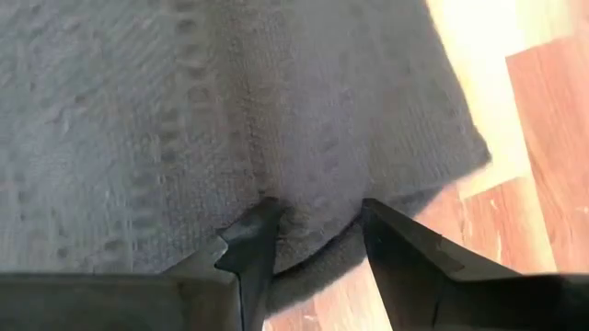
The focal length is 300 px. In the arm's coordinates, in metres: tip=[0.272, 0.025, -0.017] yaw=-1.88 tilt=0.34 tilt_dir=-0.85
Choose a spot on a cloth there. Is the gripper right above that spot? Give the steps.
Cloth there: pixel (314, 229)
Where the gripper would land: (322, 216)
Offset right in the picture ~ -0.004 m
Offset up in the picture ~ -0.002 m
Picture right, in the arm's axes = (cos(yaw), sin(yaw)) = (cos(-1.88), sin(-1.88)) = (-0.304, -0.953)
Picture up, in the arm's axes = (-sin(yaw), cos(yaw)) = (0.953, -0.304)
Move = offset right * picture right + offset up * picture up = -0.004 * (-0.304, -0.953) + (-0.002) * (0.953, -0.304) = (-0.001, 0.004) m
Goal = tip + move = (0.272, 0.025) + (-0.001, 0.004) = (0.271, 0.029) m
Distance to move = sqrt((-0.001)**2 + 0.004**2) = 0.004 m
Lined up (within 0.02 m)? 0.004 < 0.02, so yes
